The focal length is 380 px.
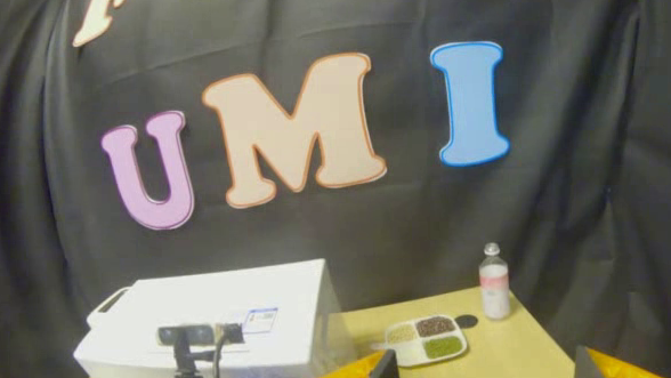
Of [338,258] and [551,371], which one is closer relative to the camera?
[551,371]

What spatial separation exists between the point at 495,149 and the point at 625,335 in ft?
2.278

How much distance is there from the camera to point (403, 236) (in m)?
0.805

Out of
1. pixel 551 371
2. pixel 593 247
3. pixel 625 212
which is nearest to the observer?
pixel 551 371

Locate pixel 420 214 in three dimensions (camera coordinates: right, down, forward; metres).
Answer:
(0.187, 0.063, 0.789)

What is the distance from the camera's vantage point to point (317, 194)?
795mm

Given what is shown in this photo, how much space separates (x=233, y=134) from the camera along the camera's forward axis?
0.771 meters

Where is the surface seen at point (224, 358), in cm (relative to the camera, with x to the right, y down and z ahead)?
(-15.7, 21.8, 39.0)

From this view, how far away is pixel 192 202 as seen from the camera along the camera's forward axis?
81.0 cm

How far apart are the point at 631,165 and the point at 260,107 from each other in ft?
2.780

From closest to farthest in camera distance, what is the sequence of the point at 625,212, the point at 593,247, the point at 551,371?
1. the point at 551,371
2. the point at 625,212
3. the point at 593,247

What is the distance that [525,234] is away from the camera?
0.765 metres

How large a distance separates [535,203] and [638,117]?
34.8 centimetres

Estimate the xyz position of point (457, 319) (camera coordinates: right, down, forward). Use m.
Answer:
(0.242, 0.318, 0.704)

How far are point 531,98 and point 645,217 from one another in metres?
0.415

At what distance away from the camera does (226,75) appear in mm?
749

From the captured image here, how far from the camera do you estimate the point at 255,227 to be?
2.686 feet

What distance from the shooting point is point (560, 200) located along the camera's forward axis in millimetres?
736

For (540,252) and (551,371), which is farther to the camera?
(540,252)

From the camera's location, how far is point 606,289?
71.2 cm

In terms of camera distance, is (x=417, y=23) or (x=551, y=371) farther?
(x=417, y=23)

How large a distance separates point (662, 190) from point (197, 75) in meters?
1.062

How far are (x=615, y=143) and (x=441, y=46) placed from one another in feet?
1.591
